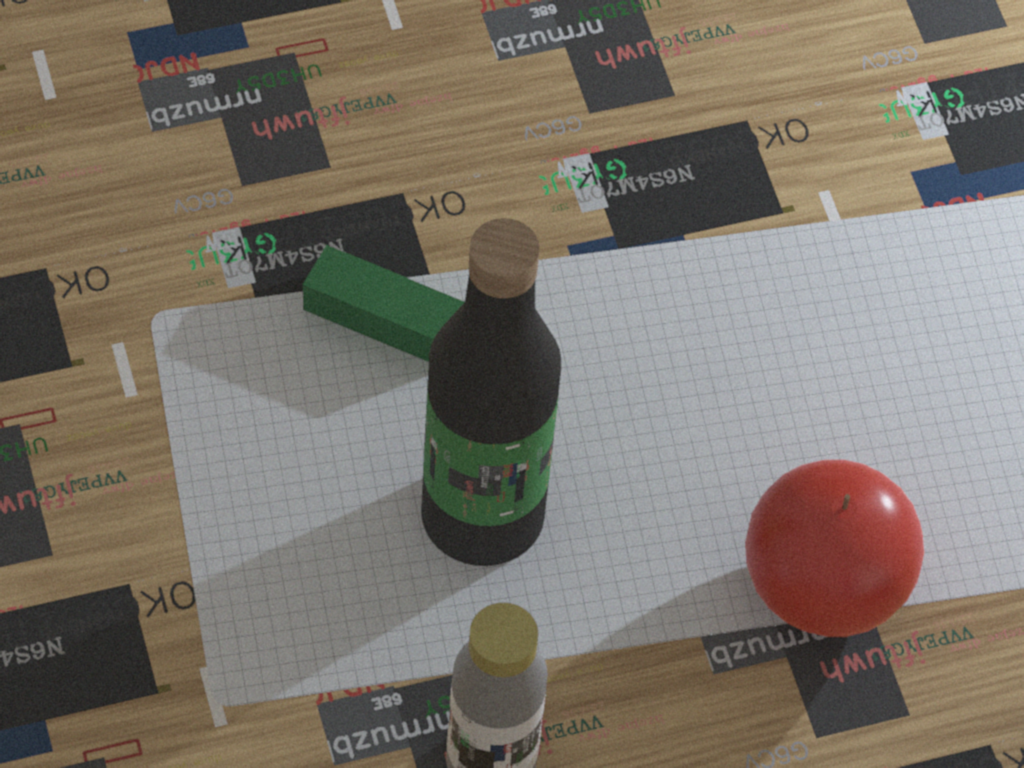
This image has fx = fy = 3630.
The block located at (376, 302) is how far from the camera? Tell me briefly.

In this image, the depth of the block located at (376, 302) is roughly 1.78 m.

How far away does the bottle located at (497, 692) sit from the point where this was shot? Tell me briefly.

The bottle located at (497, 692) appears at a camera distance of 1.59 m.

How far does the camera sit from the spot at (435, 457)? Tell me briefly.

The distance from the camera to the spot at (435, 457) is 1.67 m.

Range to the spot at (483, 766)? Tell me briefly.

The z-distance from the camera to the spot at (483, 766) is 1.64 m.

